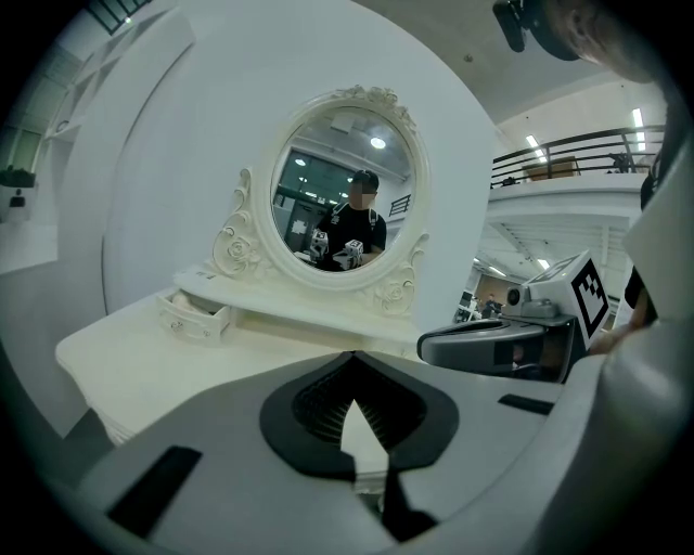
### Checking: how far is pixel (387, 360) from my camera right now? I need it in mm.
93

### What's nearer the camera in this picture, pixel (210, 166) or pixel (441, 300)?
pixel (210, 166)

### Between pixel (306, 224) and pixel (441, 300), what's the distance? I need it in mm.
605

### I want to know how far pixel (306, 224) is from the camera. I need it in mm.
488

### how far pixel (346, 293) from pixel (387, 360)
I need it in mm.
419

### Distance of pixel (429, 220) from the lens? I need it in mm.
526

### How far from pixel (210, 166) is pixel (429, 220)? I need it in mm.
744

